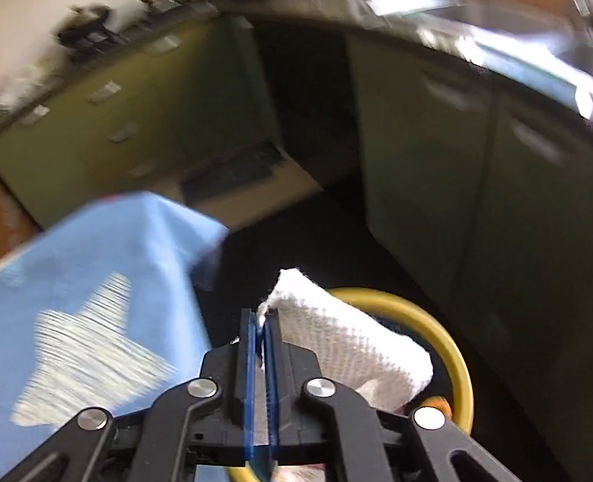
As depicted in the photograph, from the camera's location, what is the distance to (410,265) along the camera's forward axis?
0.976 m

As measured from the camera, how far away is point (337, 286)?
1097 mm

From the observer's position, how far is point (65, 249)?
39.4 centimetres

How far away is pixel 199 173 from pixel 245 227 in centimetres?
51.9

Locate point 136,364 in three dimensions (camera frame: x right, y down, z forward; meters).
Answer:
(-0.147, 0.118, 0.287)

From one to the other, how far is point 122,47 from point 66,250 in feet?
3.847

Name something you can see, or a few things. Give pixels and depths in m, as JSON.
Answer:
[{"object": "white paper towel", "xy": [348, 340], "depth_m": 0.141}, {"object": "yellow-rimmed trash bin", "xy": [464, 372], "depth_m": 0.274}]

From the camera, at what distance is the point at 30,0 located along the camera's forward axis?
1.067 metres

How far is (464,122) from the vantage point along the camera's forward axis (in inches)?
20.40

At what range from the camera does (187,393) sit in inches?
2.95

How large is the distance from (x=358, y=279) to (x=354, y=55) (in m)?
0.672

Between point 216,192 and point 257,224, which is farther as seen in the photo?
point 216,192

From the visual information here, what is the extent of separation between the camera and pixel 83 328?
324 mm

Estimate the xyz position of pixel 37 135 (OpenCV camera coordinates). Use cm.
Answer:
(-111.4, -46.5, 115.1)

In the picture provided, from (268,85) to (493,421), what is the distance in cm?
136.5

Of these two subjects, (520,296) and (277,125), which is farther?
(277,125)

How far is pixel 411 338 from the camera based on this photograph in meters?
0.333

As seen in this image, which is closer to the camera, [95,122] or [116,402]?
[116,402]
